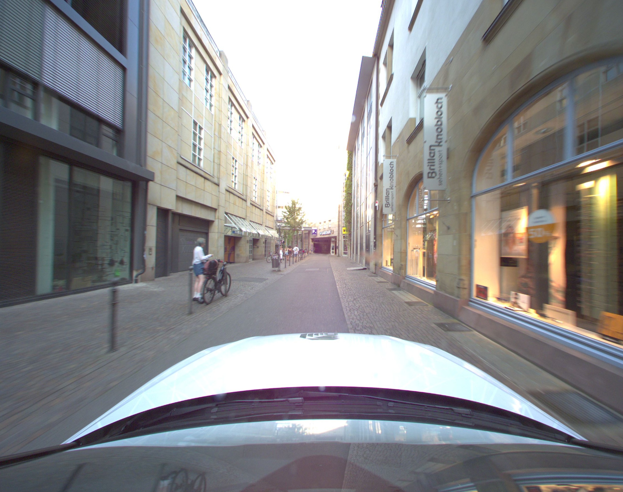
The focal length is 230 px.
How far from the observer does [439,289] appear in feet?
18.3

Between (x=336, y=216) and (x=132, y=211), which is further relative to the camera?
(x=336, y=216)

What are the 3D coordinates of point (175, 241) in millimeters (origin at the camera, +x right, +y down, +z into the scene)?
(-7295, -185, 12138)

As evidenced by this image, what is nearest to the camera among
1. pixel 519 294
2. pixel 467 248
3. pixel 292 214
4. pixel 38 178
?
pixel 519 294

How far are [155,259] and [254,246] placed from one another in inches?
631

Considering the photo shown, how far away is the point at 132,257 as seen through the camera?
28.4 ft

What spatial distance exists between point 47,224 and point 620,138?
36.4ft

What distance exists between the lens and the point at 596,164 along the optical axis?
107 inches

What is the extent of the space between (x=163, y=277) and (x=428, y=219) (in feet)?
37.0

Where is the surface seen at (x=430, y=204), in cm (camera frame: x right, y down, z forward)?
(329, -113, 668)

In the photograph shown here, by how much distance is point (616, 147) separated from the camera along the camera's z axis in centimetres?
233

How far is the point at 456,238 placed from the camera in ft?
16.1

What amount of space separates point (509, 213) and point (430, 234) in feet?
10.5

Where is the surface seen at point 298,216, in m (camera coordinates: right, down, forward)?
(-2.62, -4.20, 35.69)

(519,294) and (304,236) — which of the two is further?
(304,236)

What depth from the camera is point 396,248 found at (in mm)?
9143

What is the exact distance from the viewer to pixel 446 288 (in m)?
5.26

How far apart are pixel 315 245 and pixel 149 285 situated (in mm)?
54126

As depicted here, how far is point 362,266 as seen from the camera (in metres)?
17.2

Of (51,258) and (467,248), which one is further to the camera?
(51,258)

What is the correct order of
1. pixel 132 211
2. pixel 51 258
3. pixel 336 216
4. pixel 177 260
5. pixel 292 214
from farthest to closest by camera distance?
pixel 336 216 → pixel 292 214 → pixel 177 260 → pixel 132 211 → pixel 51 258

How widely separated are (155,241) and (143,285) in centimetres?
216

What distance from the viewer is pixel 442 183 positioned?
526 centimetres
